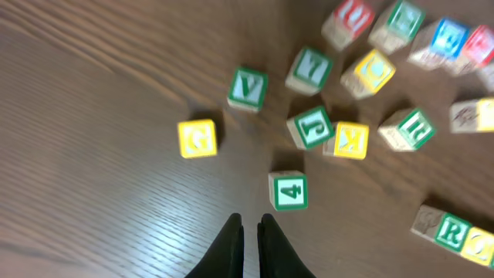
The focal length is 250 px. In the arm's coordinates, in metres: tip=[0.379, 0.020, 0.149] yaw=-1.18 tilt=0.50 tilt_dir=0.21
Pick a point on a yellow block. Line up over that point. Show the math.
Yellow block: at (374, 69)
Spot straight below the gripper: (232, 178)
Offset right in the image ≈ 0.128 m
Offset up in the image ≈ 0.103 m
Image right, in the arm's axes = (cos(yaw), sin(yaw)) = (cos(-1.18), sin(-1.18)) = (0.381, -0.925)
Image up, in the arm's axes = (-sin(yaw), cos(yaw)) = (0.925, 0.381)
Move = offset right × image right + offset up × image up = 0.128 × (0.381, -0.925) + 0.103 × (0.925, 0.381) = (0.144, -0.079) m
Goal = tip + move = (0.379, 0.020) + (0.144, -0.079) = (0.523, -0.059) m
Distance to move = √(0.144² + (-0.079)²) = 0.164 m
Lined up before the move (within 0.02 m)? 0.164 ≥ 0.02, so no
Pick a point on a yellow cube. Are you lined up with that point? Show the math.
Yellow cube: at (196, 130)
Spot straight below the gripper: (232, 178)
Offset right in the image ≈ -0.032 m
Offset up in the image ≈ 0.045 m
Image right, in the arm's axes = (cos(yaw), sin(yaw)) = (cos(-1.18), sin(-1.18)) = (0.381, -0.925)
Image up, in the arm's axes = (-sin(yaw), cos(yaw)) = (0.925, 0.381)
Move = offset right × image right + offset up × image up = -0.032 × (0.381, -0.925) + 0.045 × (0.925, 0.381) = (0.029, 0.047) m
Goal = tip + move = (0.379, 0.020) + (0.029, 0.047) = (0.408, 0.067) m
Distance to move = √(0.029² + 0.047²) = 0.055 m
Lined up (within 0.02 m)? 0.055 ≥ 0.02, so no
